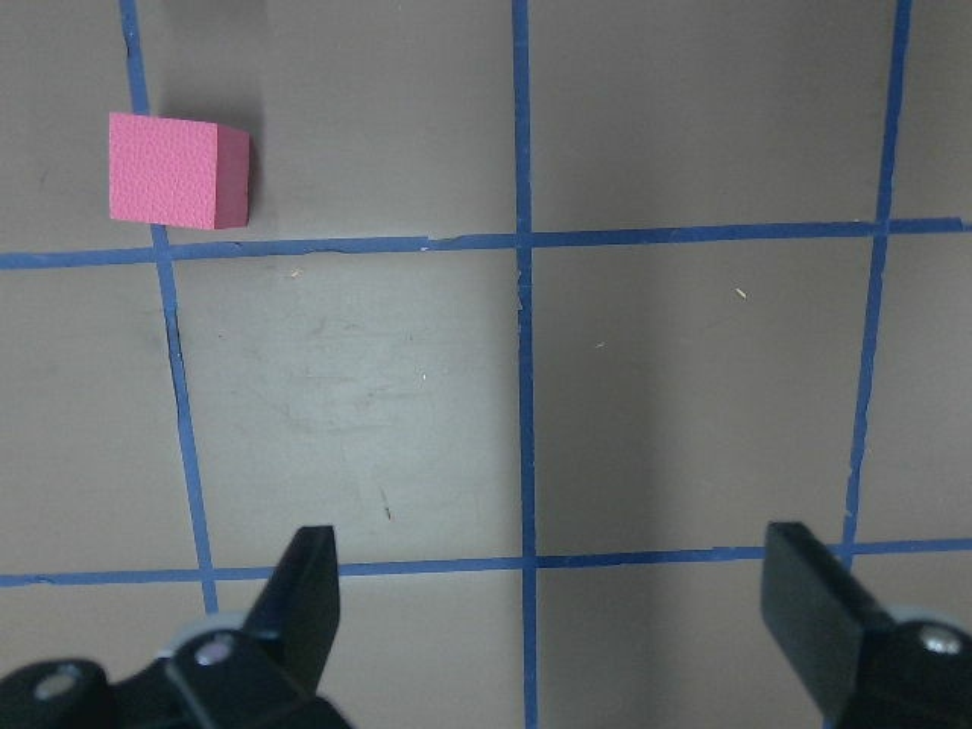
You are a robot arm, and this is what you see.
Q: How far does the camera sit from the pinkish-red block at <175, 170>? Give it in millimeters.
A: about 403 millimeters
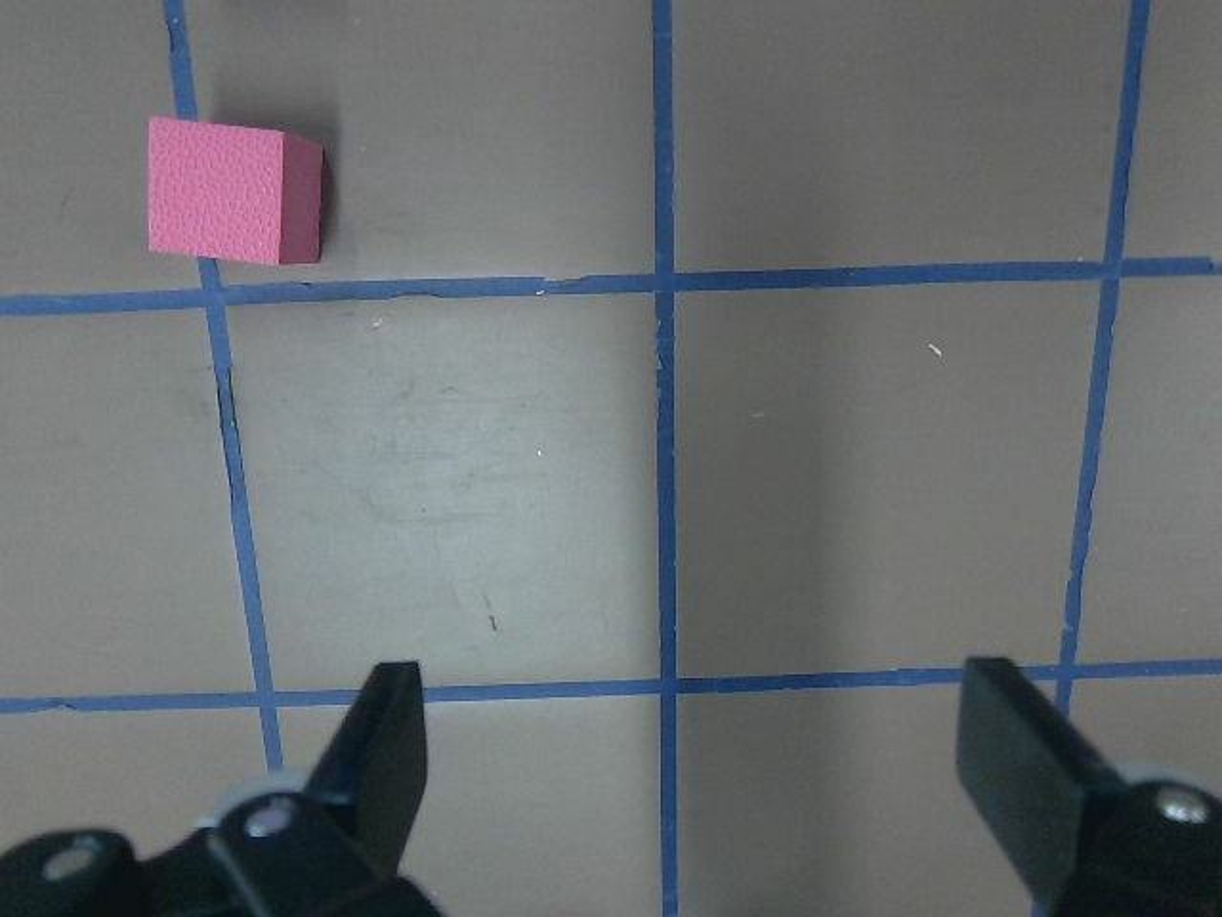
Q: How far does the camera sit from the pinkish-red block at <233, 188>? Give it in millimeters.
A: about 406 millimeters
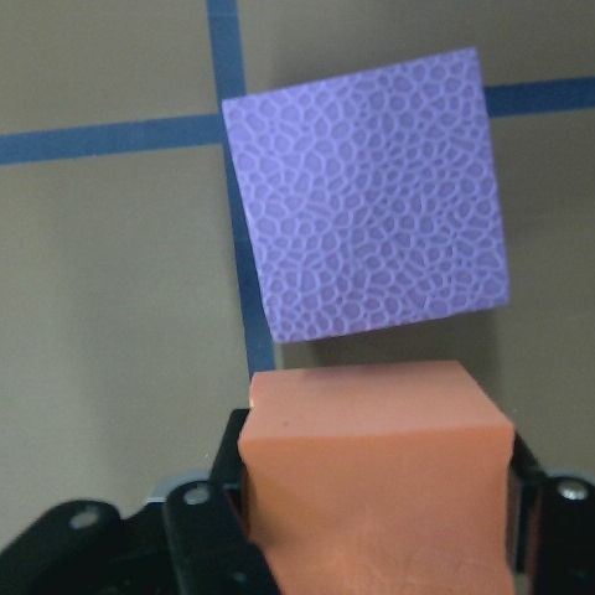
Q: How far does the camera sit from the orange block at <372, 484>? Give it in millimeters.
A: about 128 millimeters
